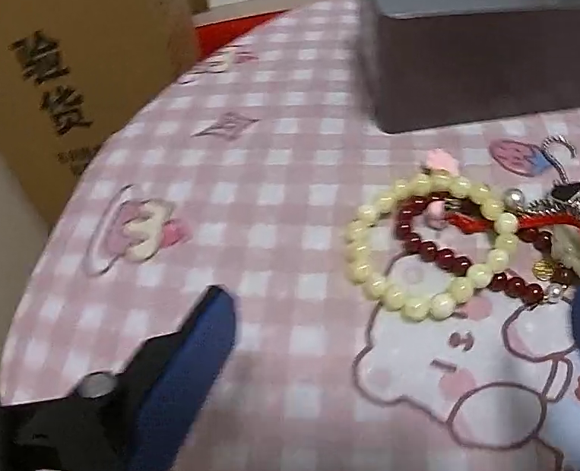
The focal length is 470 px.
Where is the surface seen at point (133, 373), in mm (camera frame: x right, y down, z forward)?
(-32, 27, 87)

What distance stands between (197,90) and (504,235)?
0.203 meters

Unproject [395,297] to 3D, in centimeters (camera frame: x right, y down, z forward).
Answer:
(3.9, 2.3, 17.2)

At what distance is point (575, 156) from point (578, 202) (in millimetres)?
51

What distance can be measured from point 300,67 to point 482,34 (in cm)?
12.5

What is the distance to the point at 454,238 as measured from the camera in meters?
0.188

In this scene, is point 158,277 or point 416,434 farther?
point 158,277

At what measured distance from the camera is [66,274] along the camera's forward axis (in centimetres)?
21.0

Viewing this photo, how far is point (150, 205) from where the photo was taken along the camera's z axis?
0.228 meters

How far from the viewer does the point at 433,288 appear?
6.96 inches

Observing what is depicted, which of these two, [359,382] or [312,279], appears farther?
[312,279]

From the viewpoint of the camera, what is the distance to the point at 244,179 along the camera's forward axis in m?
0.228

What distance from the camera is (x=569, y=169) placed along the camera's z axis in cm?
19.7

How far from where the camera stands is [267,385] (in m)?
0.164

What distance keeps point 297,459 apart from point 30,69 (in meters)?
0.848

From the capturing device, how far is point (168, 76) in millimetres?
792

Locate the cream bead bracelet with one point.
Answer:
[432,239]

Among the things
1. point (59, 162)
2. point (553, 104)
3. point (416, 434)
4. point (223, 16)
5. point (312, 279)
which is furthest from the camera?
point (223, 16)
